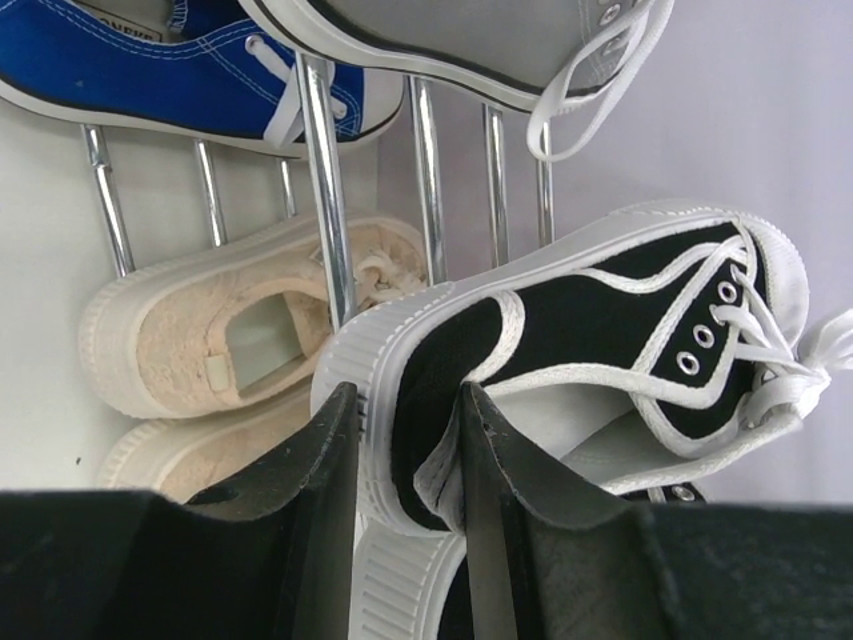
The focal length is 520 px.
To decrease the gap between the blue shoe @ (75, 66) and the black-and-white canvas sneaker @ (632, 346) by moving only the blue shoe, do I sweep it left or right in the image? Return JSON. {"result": "right"}
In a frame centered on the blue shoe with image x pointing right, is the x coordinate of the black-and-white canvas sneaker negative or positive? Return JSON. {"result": "positive"}
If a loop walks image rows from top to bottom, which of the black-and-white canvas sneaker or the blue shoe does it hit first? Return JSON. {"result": "the blue shoe"}
